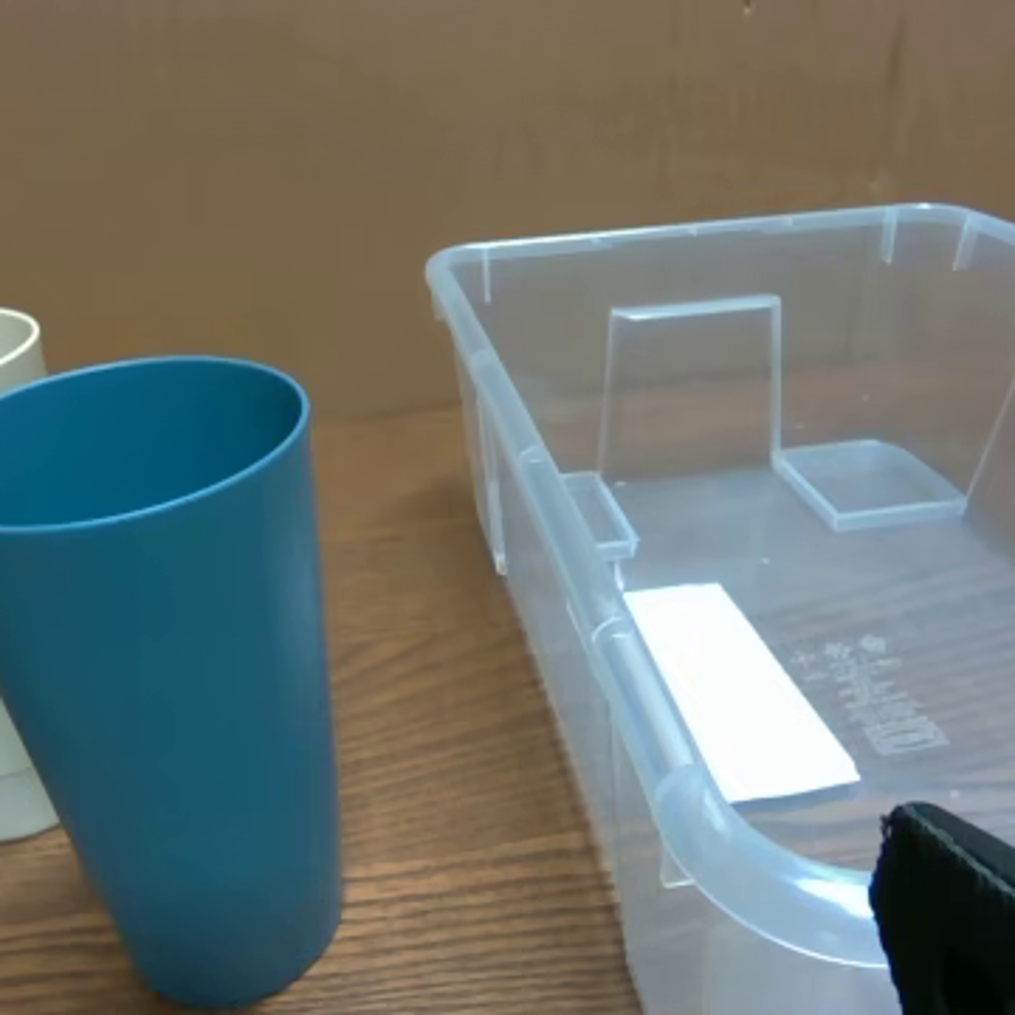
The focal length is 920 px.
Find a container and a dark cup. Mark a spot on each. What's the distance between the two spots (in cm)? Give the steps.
Container: pixel (872, 607), depth ~ 40.0 cm
Dark cup: pixel (114, 489), depth ~ 25.4 cm
Difference across the image ~ 28.5 cm
Depth difference = 40.0 - 25.4 = 14.6 cm
Distance = sqrt(difference across the image**2 + depth difference**2) = sqrt(28.5**2 + 14.6**2) = 32.0 cm
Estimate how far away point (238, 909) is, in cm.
23.7
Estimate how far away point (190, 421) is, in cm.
24.9
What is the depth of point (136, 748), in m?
0.201
